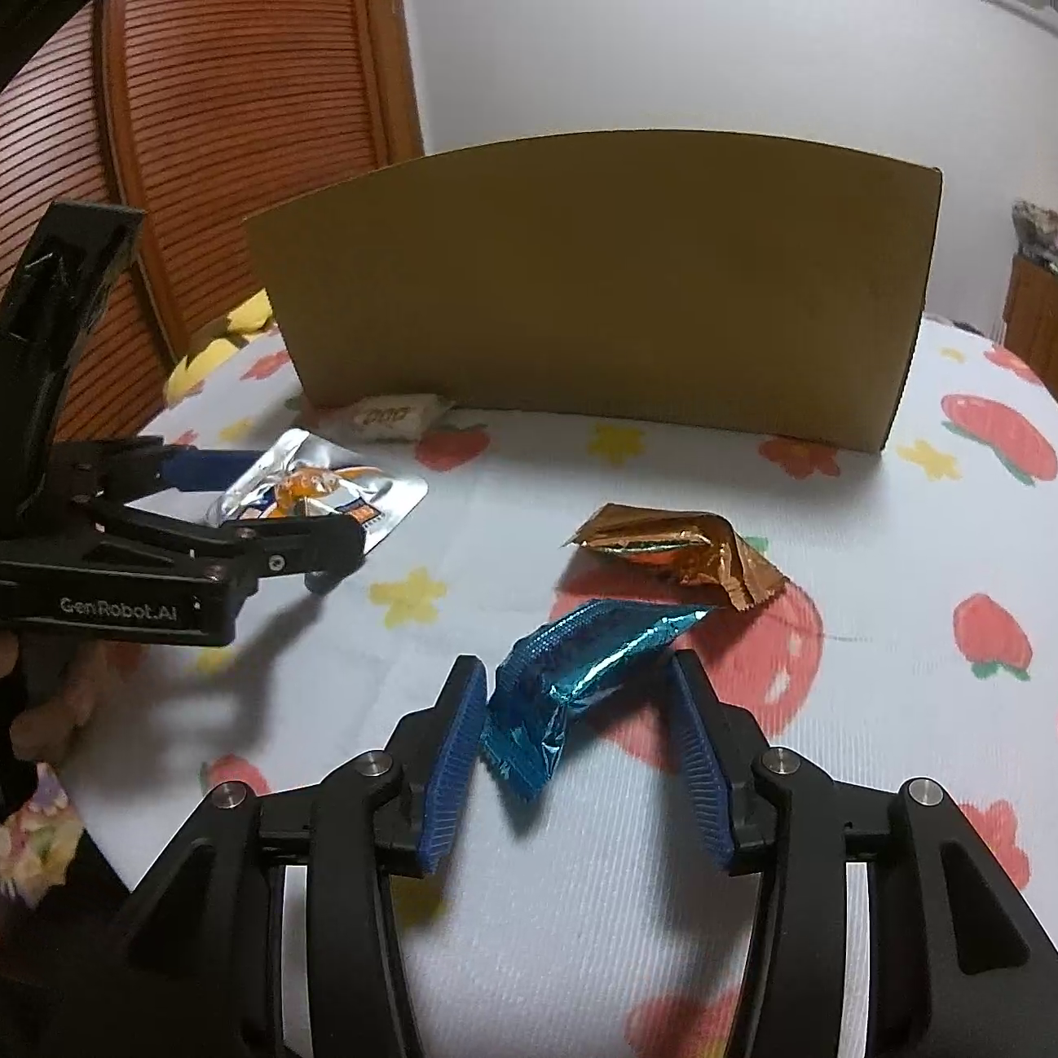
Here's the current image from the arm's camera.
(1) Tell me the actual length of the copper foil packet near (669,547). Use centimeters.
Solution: 6.4
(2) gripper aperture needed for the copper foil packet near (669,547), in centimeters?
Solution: 2.1
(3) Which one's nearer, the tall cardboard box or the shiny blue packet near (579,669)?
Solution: shiny blue packet
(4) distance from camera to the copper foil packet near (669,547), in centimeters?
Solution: 13.7
